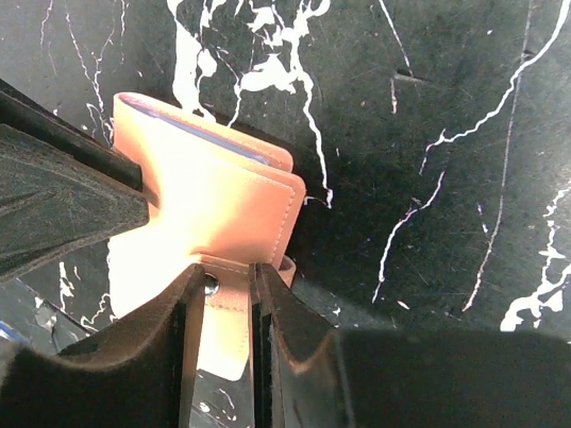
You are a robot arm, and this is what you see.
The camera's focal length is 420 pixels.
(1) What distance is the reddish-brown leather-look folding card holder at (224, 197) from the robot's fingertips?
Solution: Estimated at 27 mm.
